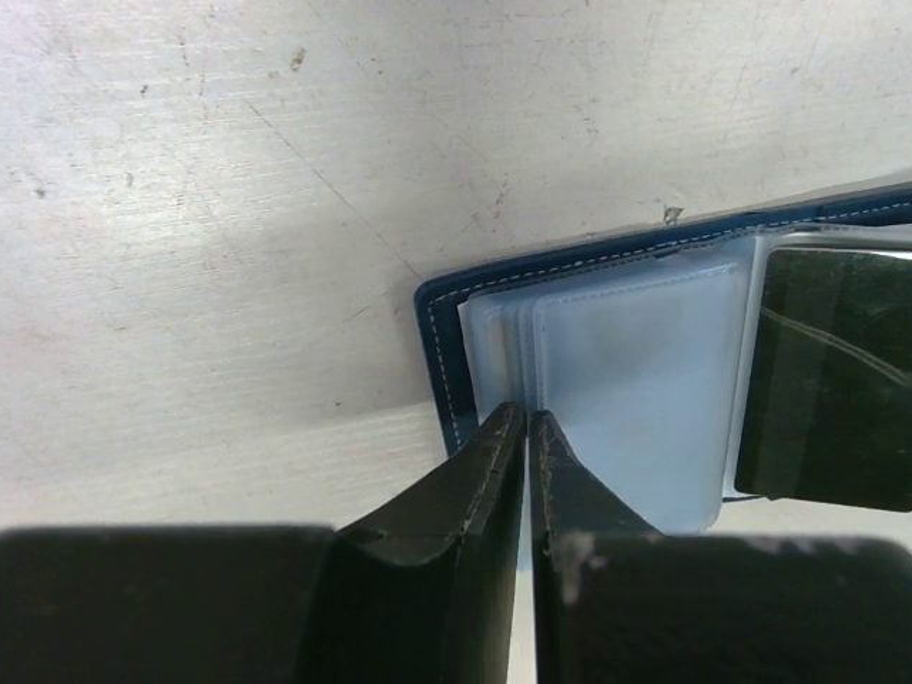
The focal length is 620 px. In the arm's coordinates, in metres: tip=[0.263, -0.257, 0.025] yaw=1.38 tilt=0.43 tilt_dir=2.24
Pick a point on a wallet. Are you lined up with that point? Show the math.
Wallet: pixel (606, 331)
Where the gripper would land: (510, 382)
Error right in the image: about 0.021 m
Error up in the image: about 0.020 m
Image right, in the arm's axes = (cos(yaw), sin(yaw)) = (cos(1.38), sin(1.38)) = (0.190, 0.982)
Image up, in the arm's axes = (-sin(yaw), cos(yaw)) = (-0.982, 0.190)
Move = error right * image right + error up * image up = 0.021 * (0.190, 0.982) + 0.020 * (-0.982, 0.190) = (-0.016, 0.024) m
New position = tip + move = (0.263, -0.257) + (-0.016, 0.024) = (0.247, -0.233) m
Length of the move = sqrt((-0.016)^2 + 0.024^2) = 0.029 m
Lined up (within 0.02 m)? 0.029 >= 0.02, so no
